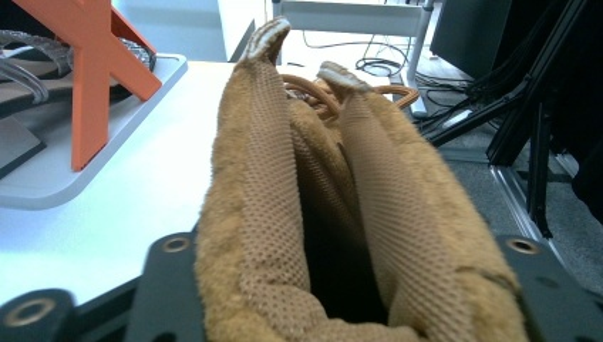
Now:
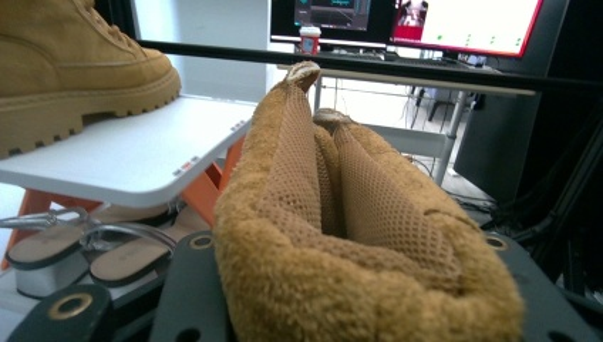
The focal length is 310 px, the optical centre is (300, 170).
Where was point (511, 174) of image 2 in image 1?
[489, 44]
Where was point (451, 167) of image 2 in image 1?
[428, 48]
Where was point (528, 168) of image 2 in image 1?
[507, 33]
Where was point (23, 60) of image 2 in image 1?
out of view
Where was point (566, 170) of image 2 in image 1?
[548, 27]
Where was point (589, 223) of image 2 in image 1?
[563, 81]
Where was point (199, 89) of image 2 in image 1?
out of view
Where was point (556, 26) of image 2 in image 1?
out of view
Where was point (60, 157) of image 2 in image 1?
out of view
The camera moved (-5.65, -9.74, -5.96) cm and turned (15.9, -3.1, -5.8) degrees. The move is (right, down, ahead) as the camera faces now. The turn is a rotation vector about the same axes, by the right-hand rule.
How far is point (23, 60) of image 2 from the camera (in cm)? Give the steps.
In image 1: out of view, so can't triangulate
Estimated depth: about 24.5 cm
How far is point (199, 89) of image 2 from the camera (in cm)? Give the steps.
In image 1: out of view, so can't triangulate
Estimated depth: about 176.2 cm
